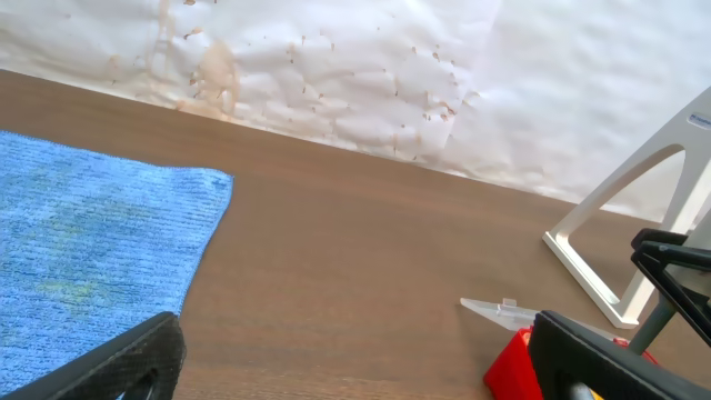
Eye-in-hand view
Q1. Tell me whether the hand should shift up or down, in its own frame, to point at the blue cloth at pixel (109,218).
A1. down

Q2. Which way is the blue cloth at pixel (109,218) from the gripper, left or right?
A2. left

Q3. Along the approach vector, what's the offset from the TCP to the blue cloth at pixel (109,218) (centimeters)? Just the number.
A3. 19.9

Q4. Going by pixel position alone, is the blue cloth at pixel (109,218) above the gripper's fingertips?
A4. yes

